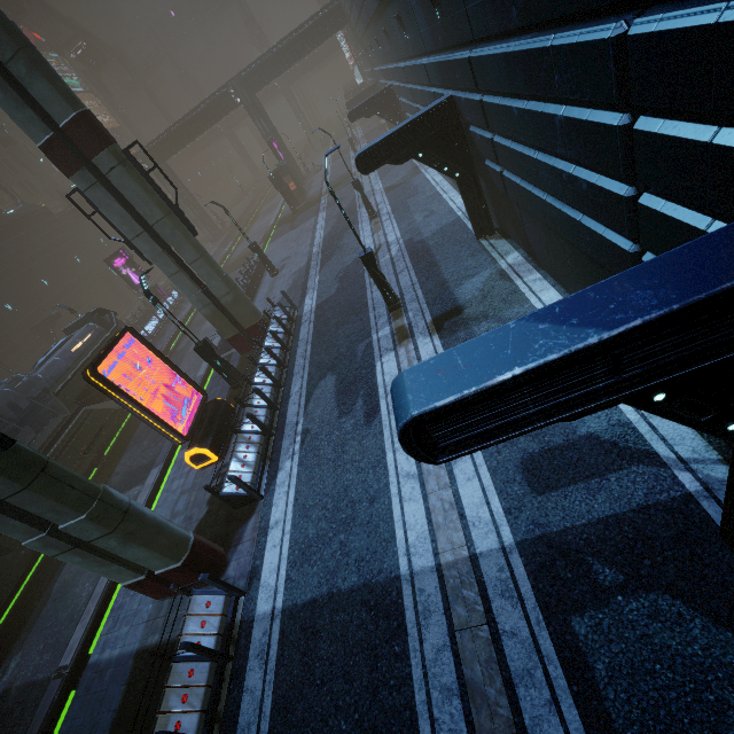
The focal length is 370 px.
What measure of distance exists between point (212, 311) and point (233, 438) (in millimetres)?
6294

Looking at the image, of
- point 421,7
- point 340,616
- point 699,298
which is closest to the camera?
point 699,298

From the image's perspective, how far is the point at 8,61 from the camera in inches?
430

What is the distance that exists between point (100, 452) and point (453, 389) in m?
22.6

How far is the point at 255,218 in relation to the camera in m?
53.6

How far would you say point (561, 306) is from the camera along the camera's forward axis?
2.88 m

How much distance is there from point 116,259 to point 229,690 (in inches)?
1393

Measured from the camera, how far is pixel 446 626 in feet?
20.1

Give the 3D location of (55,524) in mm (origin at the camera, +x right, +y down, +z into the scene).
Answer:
(-6436, 3260, 7586)

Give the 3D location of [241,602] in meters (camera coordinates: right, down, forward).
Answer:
(-2.86, 5.36, 8.34)

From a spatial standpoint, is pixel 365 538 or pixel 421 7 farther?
pixel 421 7

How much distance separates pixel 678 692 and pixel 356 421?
7.85 m

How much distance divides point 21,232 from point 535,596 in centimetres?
5496

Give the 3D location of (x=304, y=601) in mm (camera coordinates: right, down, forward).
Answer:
(-1304, 4893, 7656)

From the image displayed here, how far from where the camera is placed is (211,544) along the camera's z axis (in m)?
9.33

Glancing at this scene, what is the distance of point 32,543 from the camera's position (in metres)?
7.54

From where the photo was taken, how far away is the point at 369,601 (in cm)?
700

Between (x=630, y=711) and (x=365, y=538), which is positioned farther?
(x=365, y=538)

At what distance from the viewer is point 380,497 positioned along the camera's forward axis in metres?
8.51

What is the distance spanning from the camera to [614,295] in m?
2.70

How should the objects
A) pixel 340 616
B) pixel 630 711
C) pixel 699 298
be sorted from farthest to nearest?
pixel 340 616
pixel 630 711
pixel 699 298

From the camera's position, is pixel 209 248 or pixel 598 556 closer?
pixel 598 556

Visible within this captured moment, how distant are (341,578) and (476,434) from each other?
6.12 metres
